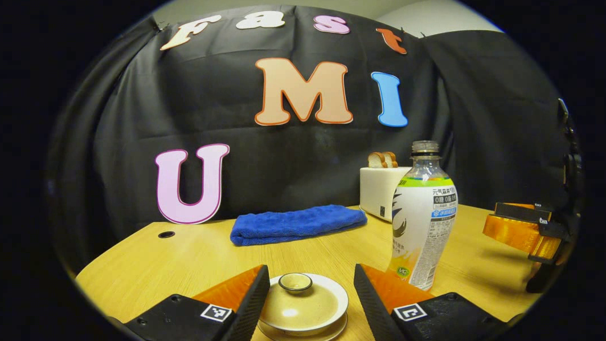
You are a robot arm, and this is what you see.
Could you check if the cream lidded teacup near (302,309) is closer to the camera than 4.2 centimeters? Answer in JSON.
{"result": false}

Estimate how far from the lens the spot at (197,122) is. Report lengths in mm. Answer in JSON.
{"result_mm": 556}

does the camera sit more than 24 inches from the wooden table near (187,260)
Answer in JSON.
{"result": false}

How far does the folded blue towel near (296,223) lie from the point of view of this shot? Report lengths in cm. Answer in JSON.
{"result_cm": 44.5}

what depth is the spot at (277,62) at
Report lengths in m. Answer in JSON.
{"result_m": 0.610}

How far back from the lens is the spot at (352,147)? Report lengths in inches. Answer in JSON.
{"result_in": 27.1}

